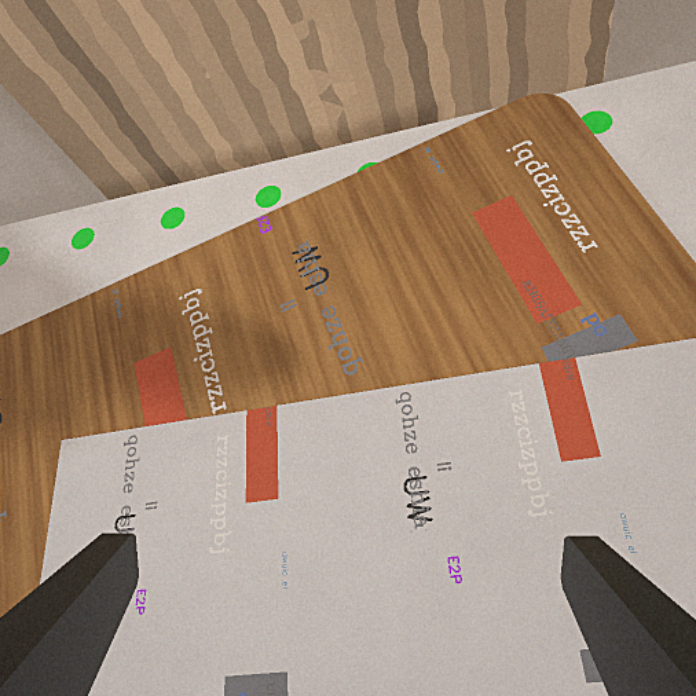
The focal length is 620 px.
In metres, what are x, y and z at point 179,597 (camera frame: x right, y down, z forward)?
(-0.067, 0.099, 0.244)

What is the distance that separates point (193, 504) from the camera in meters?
0.260

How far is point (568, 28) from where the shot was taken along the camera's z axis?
1.863 ft

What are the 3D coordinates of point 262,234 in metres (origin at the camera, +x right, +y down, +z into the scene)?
(-0.044, -0.058, 0.314)

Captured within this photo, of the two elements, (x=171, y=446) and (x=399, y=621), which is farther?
(x=171, y=446)

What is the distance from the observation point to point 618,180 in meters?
0.275

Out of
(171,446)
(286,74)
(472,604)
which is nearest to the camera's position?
(472,604)

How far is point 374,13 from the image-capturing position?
543mm

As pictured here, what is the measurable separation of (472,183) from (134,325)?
0.592ft

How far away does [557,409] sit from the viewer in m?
0.238

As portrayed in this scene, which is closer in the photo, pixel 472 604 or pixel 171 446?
pixel 472 604

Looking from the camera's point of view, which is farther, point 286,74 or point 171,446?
point 286,74

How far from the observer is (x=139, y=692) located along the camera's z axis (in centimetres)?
23.3

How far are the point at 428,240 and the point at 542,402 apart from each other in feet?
0.307

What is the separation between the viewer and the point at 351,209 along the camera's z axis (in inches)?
12.05

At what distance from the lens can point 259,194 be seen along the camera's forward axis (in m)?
0.327

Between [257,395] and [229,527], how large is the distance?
0.188 feet

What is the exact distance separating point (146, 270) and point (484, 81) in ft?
1.452

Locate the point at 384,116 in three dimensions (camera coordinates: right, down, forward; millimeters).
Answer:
(38, -244, 648)

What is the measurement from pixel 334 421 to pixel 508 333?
0.081 meters

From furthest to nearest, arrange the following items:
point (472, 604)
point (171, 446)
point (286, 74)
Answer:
point (286, 74) > point (171, 446) > point (472, 604)

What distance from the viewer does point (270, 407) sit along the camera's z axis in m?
0.270

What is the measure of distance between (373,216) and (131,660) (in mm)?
217
